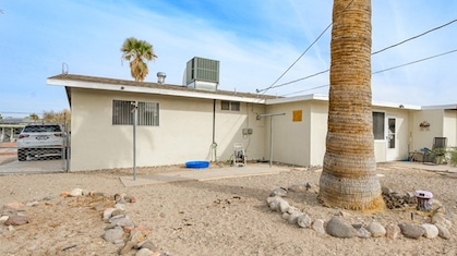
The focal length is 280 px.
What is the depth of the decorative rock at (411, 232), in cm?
406.2
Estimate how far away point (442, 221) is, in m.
4.488
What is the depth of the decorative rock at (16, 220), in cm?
427.7
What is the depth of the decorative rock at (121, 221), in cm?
428.1
